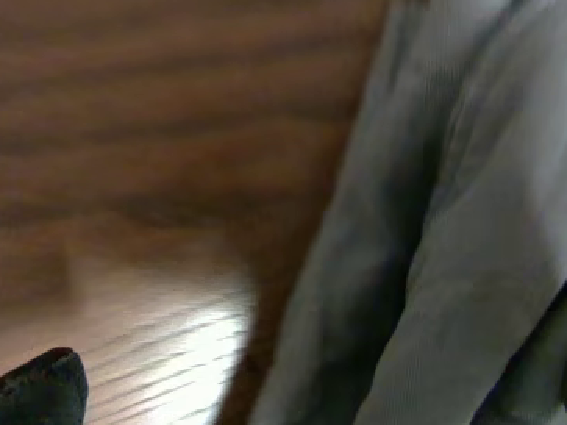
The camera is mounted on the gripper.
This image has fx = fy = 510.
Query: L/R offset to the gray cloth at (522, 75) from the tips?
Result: 4.8 cm right
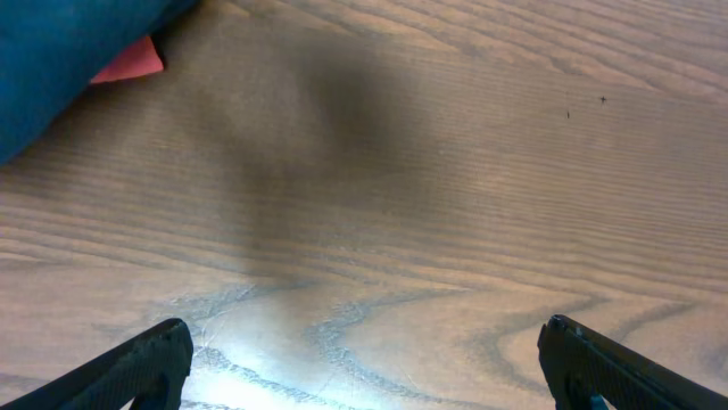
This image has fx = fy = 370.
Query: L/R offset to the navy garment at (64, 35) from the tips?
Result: 12.2 cm left
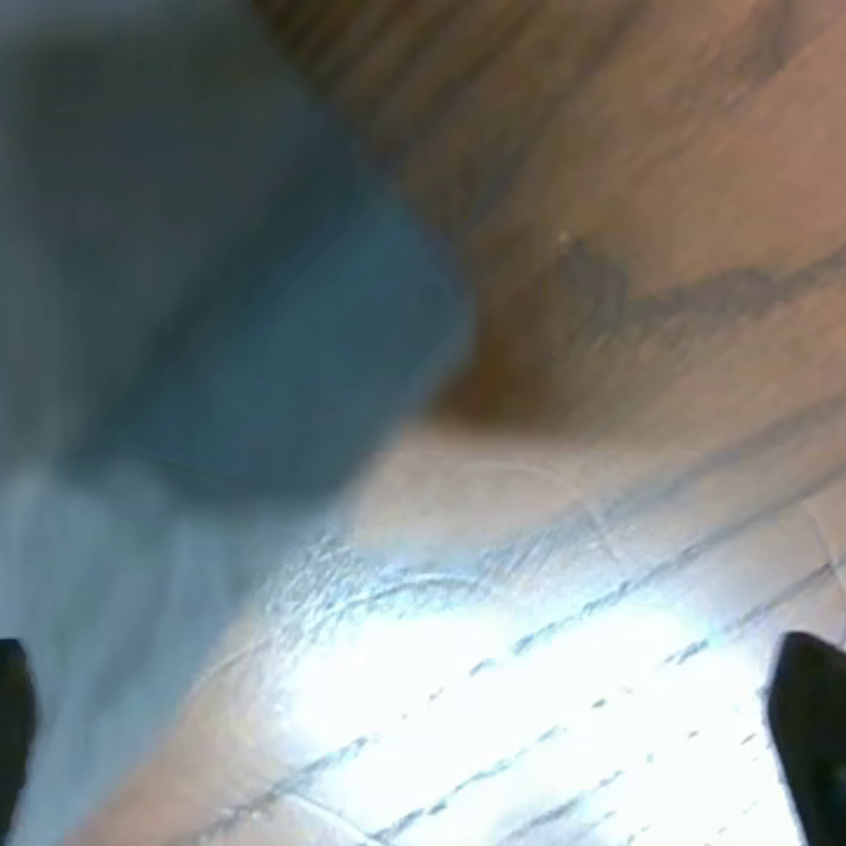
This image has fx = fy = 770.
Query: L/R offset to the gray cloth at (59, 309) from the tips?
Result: 6.5 cm left
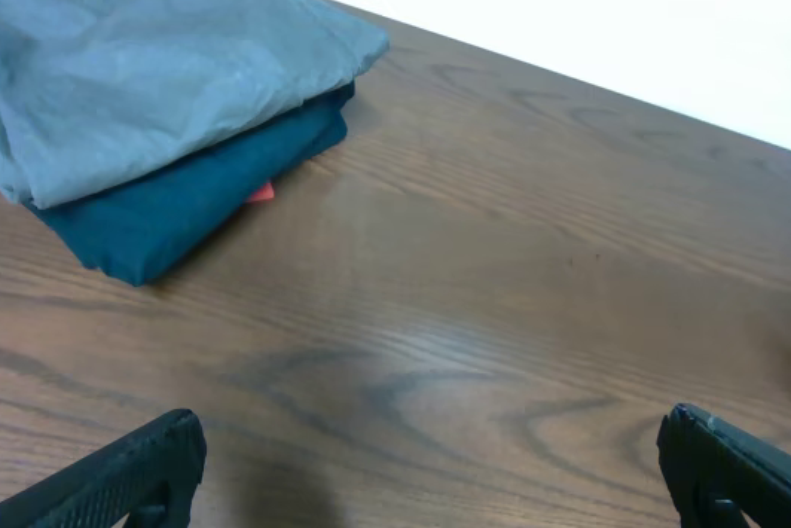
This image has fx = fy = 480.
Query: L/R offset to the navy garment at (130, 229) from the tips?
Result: 19.1 cm left
